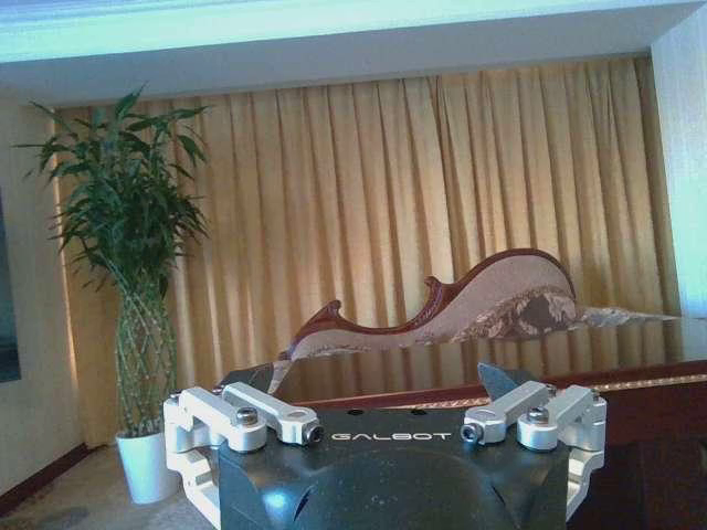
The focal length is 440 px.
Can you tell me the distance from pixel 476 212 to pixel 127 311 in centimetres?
229.3

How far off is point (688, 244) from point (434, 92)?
186.6cm

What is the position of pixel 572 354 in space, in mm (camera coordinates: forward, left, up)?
(1008, -508, -198)

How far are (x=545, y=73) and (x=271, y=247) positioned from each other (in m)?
2.32

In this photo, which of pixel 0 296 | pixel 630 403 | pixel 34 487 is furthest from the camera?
pixel 34 487

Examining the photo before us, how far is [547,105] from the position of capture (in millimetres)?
3100

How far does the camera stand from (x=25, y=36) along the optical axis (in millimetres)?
2170

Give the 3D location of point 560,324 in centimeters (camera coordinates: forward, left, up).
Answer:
(216.8, -103.1, -27.1)

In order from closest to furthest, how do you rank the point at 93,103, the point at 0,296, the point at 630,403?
the point at 630,403, the point at 0,296, the point at 93,103

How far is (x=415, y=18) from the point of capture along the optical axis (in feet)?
7.27

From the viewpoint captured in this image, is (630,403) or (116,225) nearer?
(630,403)

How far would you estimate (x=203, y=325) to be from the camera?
9.832ft

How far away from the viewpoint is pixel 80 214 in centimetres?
213.8

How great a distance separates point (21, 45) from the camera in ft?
7.12

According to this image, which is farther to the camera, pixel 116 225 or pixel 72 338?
pixel 72 338

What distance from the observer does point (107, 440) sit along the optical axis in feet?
9.76

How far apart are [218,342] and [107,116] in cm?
164.1

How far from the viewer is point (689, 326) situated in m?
1.17

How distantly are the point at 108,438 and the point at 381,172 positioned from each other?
2.63 m

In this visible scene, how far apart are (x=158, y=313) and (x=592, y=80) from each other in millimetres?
3301

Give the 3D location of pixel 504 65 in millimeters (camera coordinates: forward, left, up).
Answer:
(2999, -1037, 1420)

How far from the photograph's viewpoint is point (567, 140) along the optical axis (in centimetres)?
309.0

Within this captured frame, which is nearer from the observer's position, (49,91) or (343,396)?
(343,396)
